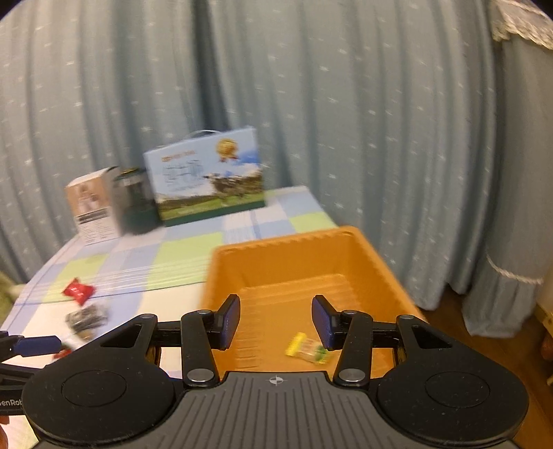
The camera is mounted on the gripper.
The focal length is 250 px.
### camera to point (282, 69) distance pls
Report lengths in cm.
67.3cm.

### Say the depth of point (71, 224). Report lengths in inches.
31.9in.

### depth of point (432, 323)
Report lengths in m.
1.099m.

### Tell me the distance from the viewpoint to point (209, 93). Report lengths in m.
0.703m.

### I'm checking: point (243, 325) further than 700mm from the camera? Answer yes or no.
No.

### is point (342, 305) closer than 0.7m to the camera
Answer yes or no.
Yes.

